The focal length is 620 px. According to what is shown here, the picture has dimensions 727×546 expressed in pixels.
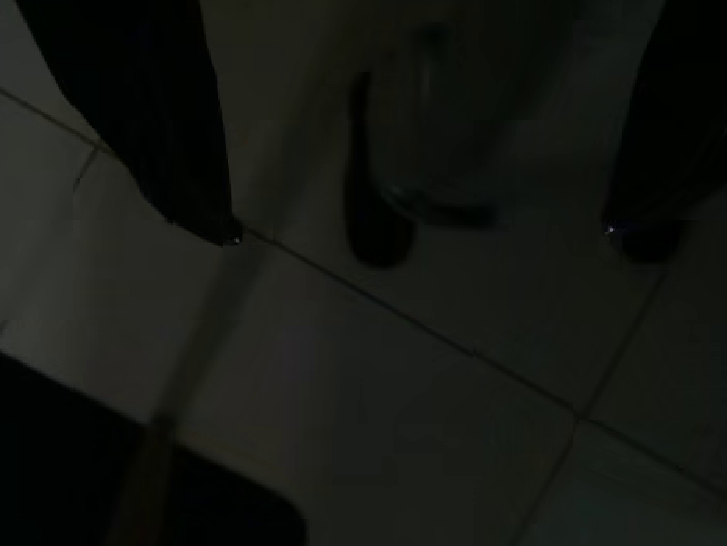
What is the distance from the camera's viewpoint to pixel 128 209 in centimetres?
65.8

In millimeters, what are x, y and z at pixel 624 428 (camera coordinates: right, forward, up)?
(288, 669, -171)

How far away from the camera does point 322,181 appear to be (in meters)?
0.66

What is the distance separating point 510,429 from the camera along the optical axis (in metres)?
0.67

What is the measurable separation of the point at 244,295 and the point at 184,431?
159 millimetres

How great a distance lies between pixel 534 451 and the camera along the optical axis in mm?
666

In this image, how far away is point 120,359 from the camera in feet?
2.15

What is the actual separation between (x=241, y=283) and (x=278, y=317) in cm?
5.4

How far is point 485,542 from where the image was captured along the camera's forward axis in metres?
0.67

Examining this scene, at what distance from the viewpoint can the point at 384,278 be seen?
26.11 inches

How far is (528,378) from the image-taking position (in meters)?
0.67

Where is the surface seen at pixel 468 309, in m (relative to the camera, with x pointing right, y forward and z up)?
(0.113, 0.665, -0.040)

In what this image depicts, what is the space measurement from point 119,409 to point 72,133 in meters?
0.29

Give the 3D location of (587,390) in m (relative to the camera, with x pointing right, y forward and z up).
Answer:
(0.245, 0.668, -0.129)

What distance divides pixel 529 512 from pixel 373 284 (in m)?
0.30

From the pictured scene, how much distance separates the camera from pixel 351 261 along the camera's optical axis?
662mm

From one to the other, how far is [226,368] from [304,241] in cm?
15.9

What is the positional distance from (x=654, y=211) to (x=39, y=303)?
0.68 m
